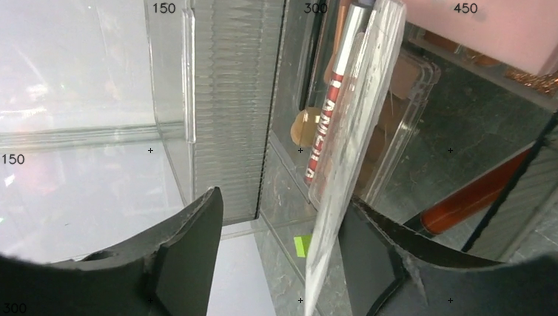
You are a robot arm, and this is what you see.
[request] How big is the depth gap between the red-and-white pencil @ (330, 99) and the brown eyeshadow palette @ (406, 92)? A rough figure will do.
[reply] Estimated 51 millimetres.
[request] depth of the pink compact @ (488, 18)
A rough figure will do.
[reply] Looks like 105 millimetres.
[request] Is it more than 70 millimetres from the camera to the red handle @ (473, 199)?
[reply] Yes.
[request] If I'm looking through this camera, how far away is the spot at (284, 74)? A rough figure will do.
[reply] That's 439 millimetres.
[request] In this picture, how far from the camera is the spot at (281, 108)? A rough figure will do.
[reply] Somewhere near 461 millimetres.
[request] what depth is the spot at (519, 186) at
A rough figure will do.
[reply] Around 84 millimetres.
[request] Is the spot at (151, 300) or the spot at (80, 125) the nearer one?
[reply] Closer: the spot at (151, 300)
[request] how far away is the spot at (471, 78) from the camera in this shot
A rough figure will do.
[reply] Close to 191 millimetres.
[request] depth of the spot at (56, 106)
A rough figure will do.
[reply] About 661 millimetres from the camera.
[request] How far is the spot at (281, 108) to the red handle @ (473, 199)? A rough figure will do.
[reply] Close to 352 millimetres.
